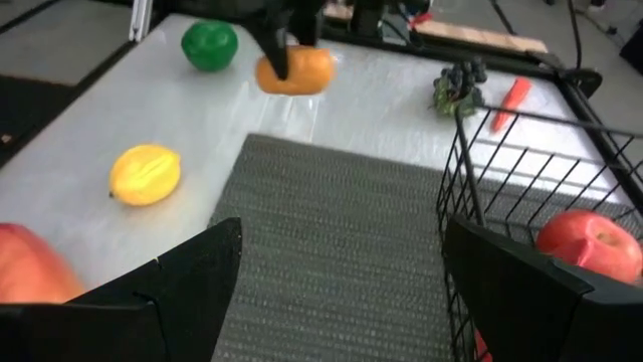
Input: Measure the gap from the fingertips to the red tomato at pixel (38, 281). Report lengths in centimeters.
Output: Around 23.5 centimeters to the red tomato at pixel (38, 281).
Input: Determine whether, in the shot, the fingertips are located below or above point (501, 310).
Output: In the shot, the fingertips are above point (501, 310).
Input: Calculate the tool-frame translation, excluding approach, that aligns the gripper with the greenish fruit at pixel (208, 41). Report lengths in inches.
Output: Aligning the claw with the greenish fruit at pixel (208, 41) in the end effector's frame takes 6.4 inches to the left and 3.0 inches up.
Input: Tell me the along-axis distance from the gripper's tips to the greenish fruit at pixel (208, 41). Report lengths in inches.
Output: 15.5 inches forward.
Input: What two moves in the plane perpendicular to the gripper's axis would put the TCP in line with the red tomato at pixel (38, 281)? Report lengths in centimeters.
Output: In gripper coordinates, pointing the fingers straight at the red tomato at pixel (38, 281) calls for a shift of 20.1 centimeters to the left and 8.8 centimeters down.
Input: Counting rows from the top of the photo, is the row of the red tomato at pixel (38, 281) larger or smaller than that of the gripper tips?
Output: The row number is larger for the red tomato at pixel (38, 281).
